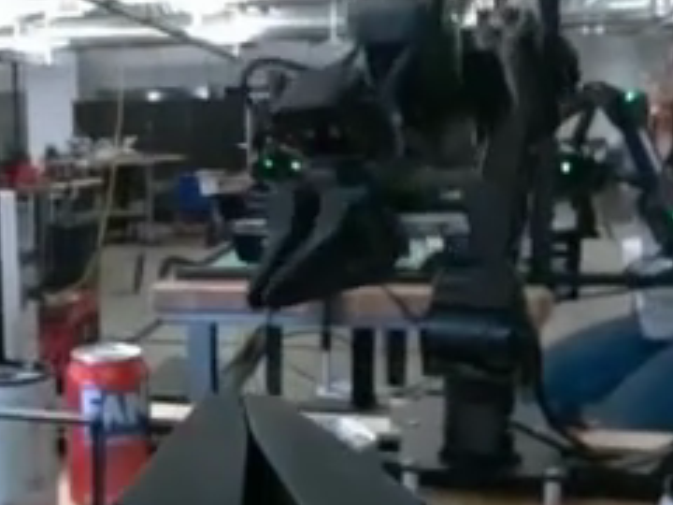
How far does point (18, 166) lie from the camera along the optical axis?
5.19 m

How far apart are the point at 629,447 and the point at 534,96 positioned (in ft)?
1.02

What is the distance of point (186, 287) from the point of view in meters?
1.84

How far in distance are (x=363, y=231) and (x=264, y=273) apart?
60mm

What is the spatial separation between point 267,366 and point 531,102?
2160 mm

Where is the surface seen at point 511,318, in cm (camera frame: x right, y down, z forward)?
(13.1, 5.2, 74.1)

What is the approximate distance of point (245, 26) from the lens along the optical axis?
18.554 ft

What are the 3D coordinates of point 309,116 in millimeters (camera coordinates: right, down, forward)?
(-18, -77, 528)

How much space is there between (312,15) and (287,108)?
5.38 meters

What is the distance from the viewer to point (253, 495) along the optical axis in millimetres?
86

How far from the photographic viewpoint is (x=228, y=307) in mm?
1841

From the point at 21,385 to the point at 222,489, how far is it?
42.6cm

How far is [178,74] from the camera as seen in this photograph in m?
5.67

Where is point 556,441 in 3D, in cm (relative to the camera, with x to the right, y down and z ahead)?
(17.9, 16.0, 80.4)

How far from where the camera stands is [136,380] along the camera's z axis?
66.9 centimetres

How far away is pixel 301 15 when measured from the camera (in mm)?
5713

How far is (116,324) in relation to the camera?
182.54 inches

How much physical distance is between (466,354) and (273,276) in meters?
0.28
